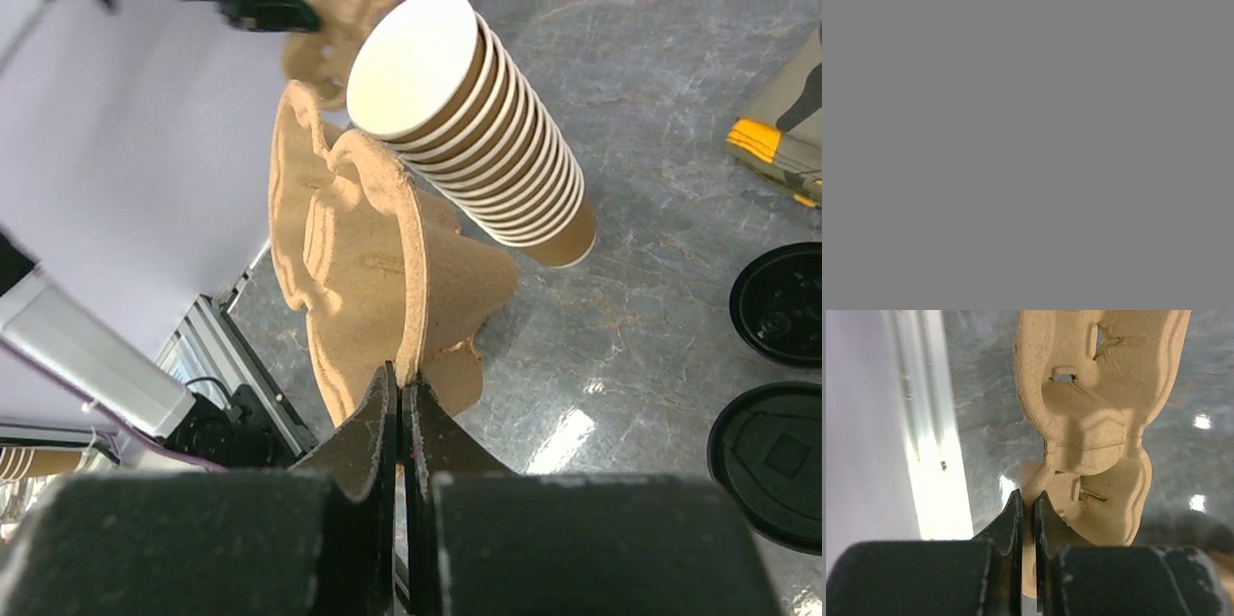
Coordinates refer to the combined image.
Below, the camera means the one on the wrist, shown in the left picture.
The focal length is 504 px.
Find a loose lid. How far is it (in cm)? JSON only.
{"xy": [777, 305], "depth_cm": 36.0}
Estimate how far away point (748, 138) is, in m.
0.378
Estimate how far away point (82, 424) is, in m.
0.810
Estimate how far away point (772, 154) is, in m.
0.368
